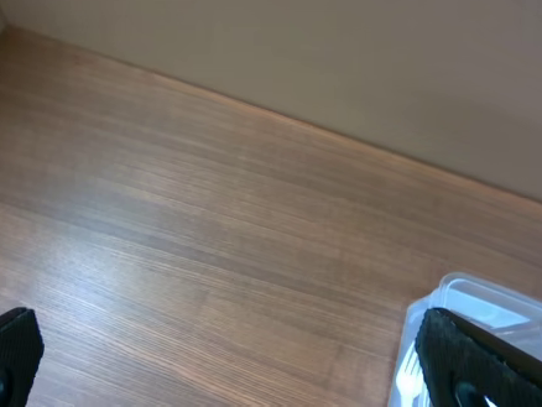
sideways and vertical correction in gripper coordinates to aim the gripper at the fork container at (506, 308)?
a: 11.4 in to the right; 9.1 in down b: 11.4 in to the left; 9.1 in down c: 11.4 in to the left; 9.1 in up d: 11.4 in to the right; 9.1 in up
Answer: a
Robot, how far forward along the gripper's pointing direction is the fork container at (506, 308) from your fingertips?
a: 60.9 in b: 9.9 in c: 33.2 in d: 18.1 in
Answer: b
